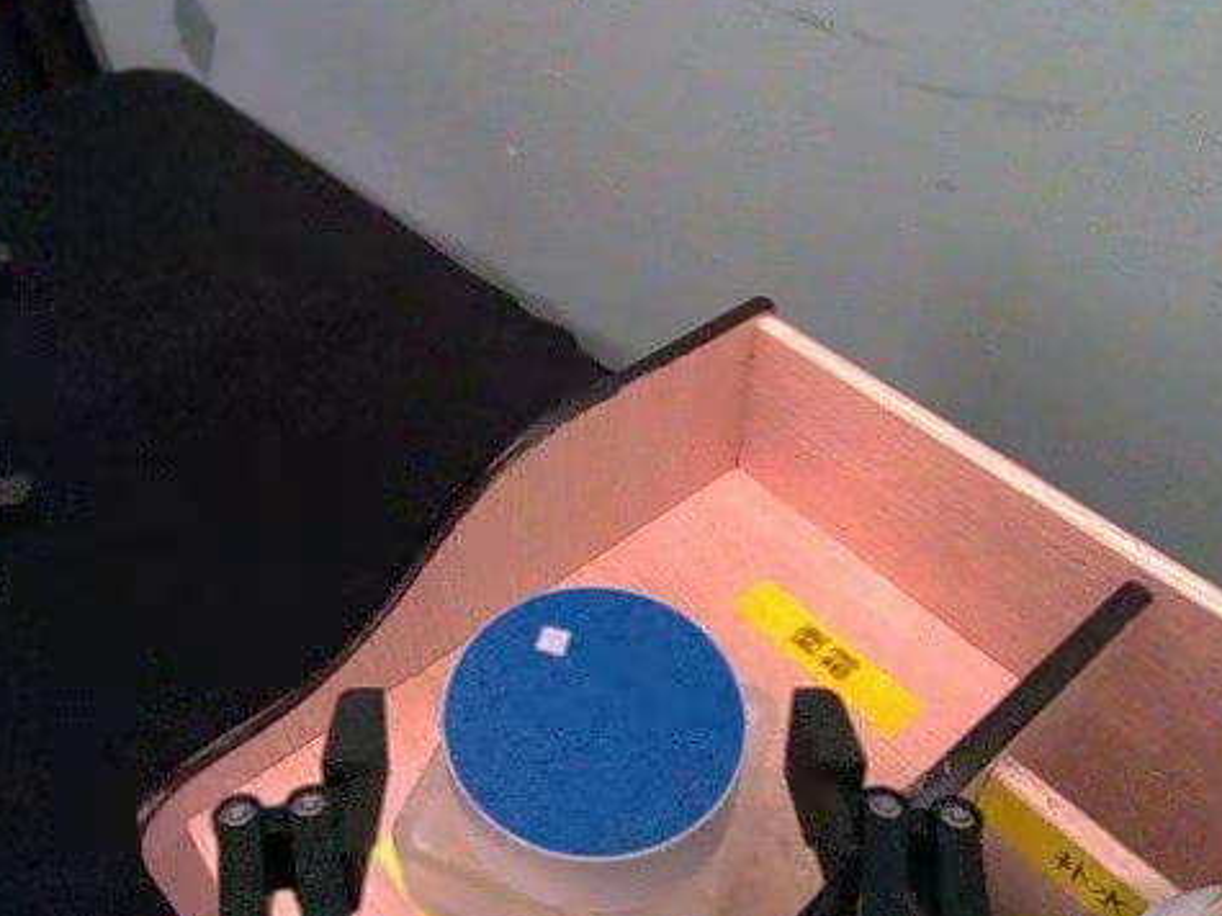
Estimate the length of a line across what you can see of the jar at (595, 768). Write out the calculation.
Actual span ≈ 5.0 cm
Edges: (438, 748), (742, 788)
Apparent span = √((742 - 438)² + (788 - 748)²) = 307 px
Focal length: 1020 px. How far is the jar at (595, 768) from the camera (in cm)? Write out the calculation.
Distance from the camera = focal length · actual span / apparent span = 1020 · 5.0 / 307 = 16.6 cm
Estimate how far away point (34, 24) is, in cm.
79.8
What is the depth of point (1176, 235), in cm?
24.8
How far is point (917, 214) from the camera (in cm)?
30.4
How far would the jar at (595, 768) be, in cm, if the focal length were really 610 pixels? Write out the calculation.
Distance from the camera = focal length · actual span / apparent span = 610 · 5.0 / 307 = 9.9 cm
